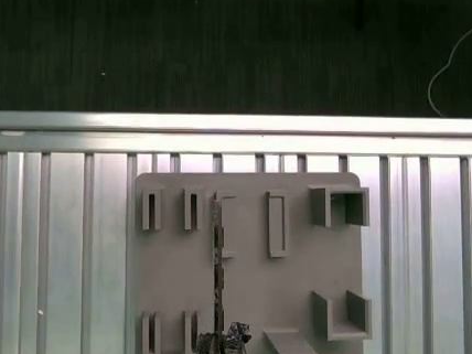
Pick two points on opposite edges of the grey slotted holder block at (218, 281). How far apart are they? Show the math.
Physical size ≈ 20.7 cm
Edges: (134, 283), (361, 279)
Size in pixels = √((361 - 134)² + (283 - 279)²) = 227 px
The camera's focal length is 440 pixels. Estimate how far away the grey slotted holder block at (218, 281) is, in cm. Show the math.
Distance from the camera = focal length × physical size / size in pixels = 440 × 20.7 / 227 = 40.1 cm
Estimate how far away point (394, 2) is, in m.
1.279
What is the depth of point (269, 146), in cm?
41.1
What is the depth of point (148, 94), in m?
1.227
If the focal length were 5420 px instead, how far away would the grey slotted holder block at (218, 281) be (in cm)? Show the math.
Distance from the camera = focal length × physical size / size in pixels = 5420 × 20.7 / 227 = 494.2 cm
